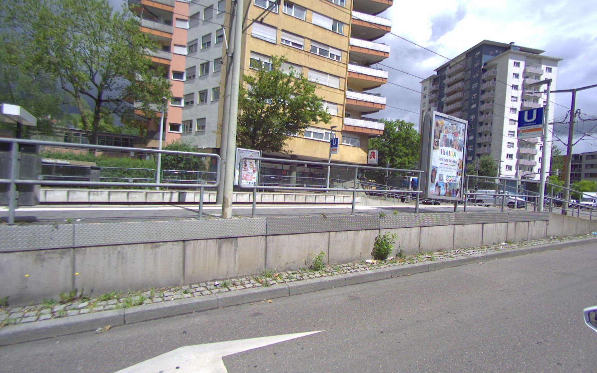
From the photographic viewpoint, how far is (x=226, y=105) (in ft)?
14.6

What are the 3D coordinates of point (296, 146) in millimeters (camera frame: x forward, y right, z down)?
(30402, -431, -4037)

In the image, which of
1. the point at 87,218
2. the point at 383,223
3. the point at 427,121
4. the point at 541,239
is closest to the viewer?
the point at 87,218

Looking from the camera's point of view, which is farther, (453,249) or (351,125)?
(351,125)

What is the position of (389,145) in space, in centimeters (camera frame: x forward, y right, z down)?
(4084, 1186, -562)

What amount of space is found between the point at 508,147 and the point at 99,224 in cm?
9150

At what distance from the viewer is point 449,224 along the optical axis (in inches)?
280

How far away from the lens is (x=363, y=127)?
33.4 meters

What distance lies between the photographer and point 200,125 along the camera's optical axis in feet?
106

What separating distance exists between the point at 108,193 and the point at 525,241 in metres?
13.4

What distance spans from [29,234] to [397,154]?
4154 centimetres

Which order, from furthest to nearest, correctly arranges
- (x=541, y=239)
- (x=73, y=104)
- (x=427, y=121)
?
1. (x=73, y=104)
2. (x=541, y=239)
3. (x=427, y=121)

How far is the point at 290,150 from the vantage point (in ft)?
98.7

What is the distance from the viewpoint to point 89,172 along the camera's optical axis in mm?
12480

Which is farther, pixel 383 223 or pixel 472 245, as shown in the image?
pixel 472 245

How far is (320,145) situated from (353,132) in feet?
15.1

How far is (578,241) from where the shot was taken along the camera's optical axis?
9627 millimetres

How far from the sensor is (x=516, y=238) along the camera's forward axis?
8640 millimetres

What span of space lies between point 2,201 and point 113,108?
90.4ft

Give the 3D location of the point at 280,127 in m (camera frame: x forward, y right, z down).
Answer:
(25.01, -1.64, -4.80)

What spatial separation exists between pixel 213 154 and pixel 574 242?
11.0 meters

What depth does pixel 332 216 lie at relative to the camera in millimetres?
5399

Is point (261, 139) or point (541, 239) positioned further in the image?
point (261, 139)
